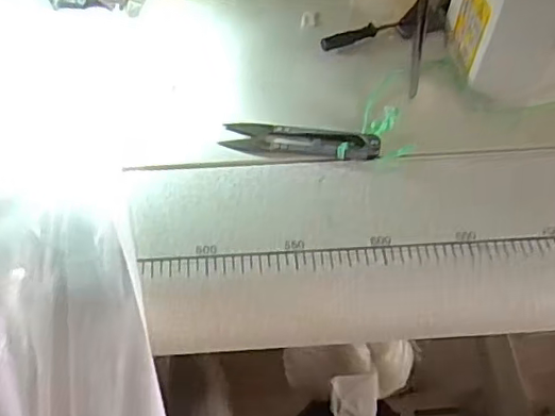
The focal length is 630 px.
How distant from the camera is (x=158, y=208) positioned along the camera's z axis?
1.208 feet

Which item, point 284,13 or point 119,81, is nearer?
point 119,81

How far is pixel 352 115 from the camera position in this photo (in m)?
0.420

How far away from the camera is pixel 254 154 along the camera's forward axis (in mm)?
398

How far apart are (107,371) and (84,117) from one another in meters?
0.171

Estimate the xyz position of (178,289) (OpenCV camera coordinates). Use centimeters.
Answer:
(-5.4, 4.4, 34.2)

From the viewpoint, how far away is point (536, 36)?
15.25 inches

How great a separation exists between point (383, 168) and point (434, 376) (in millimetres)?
629

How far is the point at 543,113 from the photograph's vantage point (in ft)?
1.367

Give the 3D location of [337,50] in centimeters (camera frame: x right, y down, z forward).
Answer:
(4.3, -11.2, 45.4)

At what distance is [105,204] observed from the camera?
1.195 ft

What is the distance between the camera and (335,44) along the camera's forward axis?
0.451m

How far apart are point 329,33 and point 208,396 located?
0.538 metres

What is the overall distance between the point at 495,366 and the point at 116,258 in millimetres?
697

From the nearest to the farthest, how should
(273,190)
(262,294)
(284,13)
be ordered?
(262,294) < (273,190) < (284,13)

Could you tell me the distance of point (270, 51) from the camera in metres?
0.456

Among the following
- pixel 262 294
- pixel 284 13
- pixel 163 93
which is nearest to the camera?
pixel 262 294

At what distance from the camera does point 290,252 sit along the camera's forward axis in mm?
358

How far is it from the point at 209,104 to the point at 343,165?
0.328 ft

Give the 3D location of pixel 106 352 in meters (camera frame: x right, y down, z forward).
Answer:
(-0.087, 0.074, 0.320)

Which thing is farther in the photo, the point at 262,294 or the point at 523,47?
the point at 523,47

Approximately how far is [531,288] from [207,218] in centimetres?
18.5
